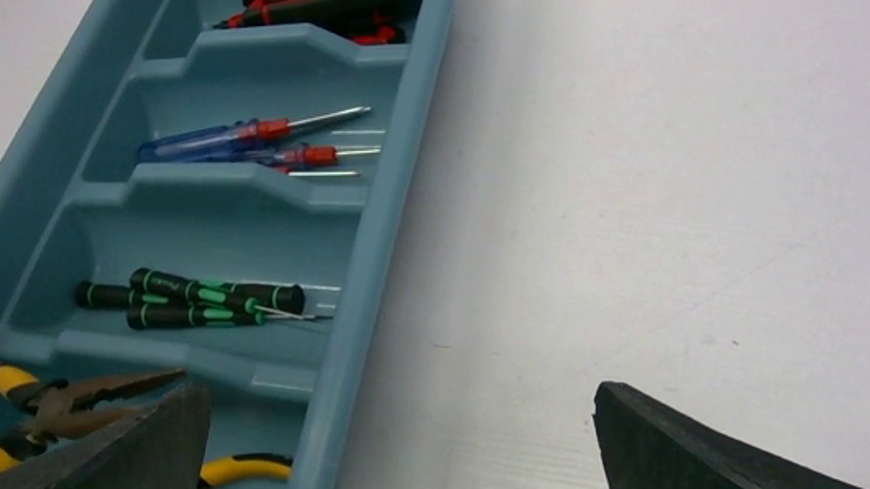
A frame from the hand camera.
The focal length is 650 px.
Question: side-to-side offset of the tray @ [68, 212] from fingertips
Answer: 23.9 cm to the left.

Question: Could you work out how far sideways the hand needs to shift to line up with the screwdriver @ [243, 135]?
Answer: 11.4 cm to the left.

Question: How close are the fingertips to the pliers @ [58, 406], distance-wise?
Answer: Roughly 18.1 cm.

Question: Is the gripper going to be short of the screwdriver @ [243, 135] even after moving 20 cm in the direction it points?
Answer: Yes.

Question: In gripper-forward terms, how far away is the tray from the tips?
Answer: Roughly 27.4 cm.

